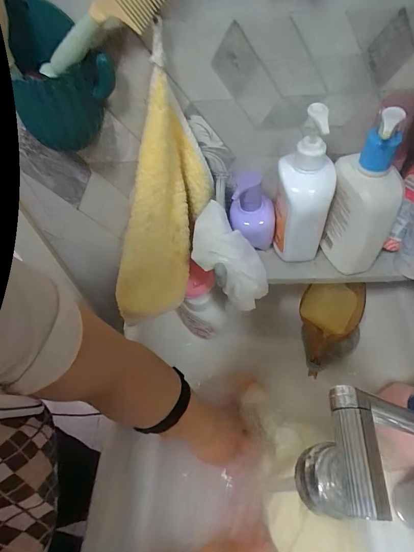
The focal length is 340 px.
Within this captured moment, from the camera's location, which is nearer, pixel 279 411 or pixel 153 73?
pixel 153 73

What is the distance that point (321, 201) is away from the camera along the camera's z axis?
370mm

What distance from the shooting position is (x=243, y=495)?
1.641ft

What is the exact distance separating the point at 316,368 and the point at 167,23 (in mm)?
488

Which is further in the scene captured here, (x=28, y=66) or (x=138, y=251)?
(x=138, y=251)

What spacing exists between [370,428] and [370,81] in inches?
12.77

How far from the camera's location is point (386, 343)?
1.715 ft

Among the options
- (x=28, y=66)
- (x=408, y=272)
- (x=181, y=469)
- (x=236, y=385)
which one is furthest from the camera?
(x=236, y=385)

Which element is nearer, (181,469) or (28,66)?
(28,66)

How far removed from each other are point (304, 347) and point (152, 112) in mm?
407

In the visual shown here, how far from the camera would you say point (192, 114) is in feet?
1.274

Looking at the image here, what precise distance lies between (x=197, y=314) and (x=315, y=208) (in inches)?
9.28

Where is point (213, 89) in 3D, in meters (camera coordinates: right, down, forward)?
(0.007, -0.199, 0.363)

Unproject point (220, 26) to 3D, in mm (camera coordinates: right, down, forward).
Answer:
(13, -234, 320)

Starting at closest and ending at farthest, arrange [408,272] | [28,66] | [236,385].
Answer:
[28,66] → [408,272] → [236,385]

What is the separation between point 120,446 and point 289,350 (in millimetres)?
300

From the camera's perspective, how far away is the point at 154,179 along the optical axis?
1.230 feet

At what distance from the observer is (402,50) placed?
31.7 centimetres

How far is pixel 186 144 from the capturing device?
0.394 metres

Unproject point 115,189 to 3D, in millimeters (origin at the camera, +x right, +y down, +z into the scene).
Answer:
(-129, -123, 480)

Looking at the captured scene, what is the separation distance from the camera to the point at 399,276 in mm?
420

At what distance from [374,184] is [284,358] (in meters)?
0.331

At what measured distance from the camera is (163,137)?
356 mm
